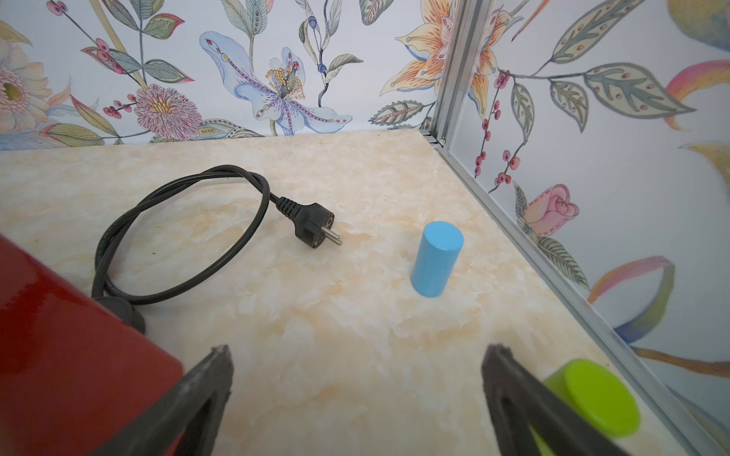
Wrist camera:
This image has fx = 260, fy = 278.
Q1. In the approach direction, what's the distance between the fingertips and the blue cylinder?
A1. 10.1 cm

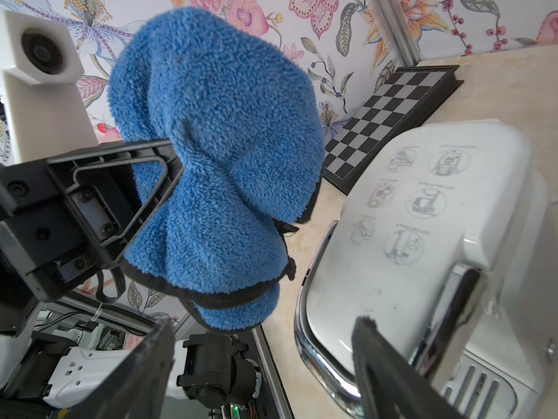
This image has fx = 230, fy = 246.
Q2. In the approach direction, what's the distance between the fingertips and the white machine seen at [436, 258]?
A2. 4.0 cm

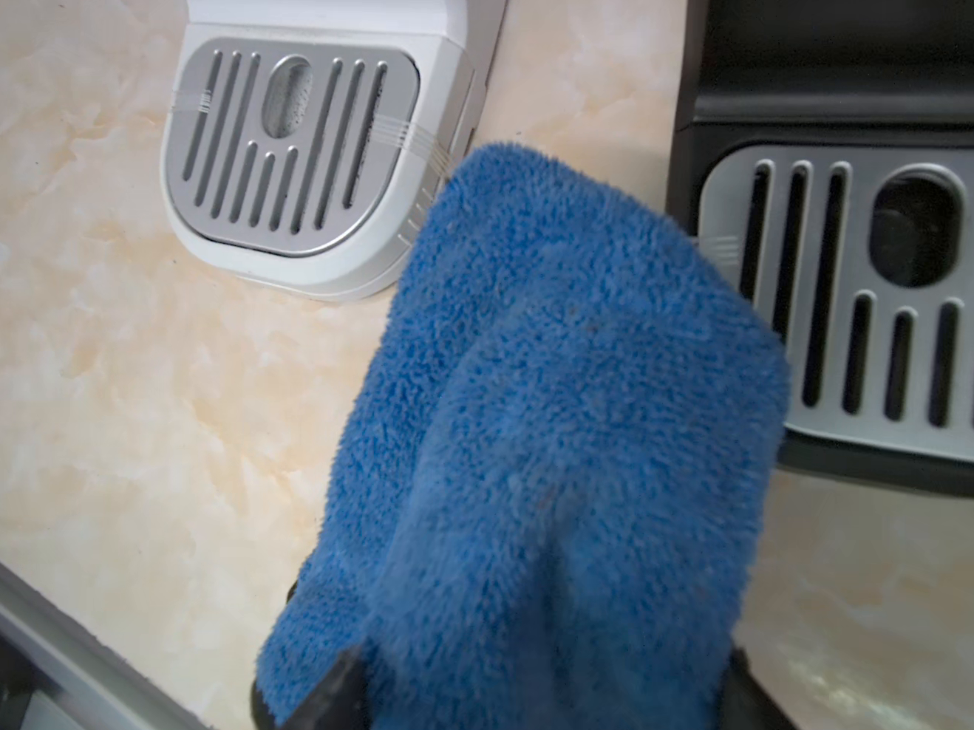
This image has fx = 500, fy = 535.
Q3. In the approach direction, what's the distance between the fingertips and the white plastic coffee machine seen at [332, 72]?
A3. 13.2 cm

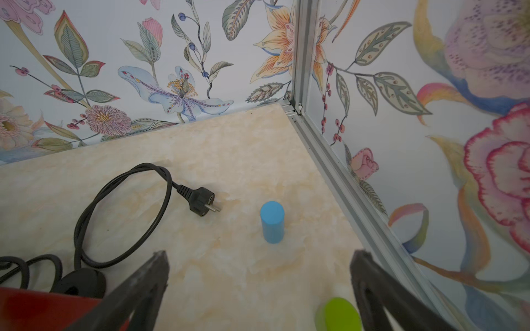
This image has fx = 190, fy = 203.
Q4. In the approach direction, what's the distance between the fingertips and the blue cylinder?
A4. 11.1 cm

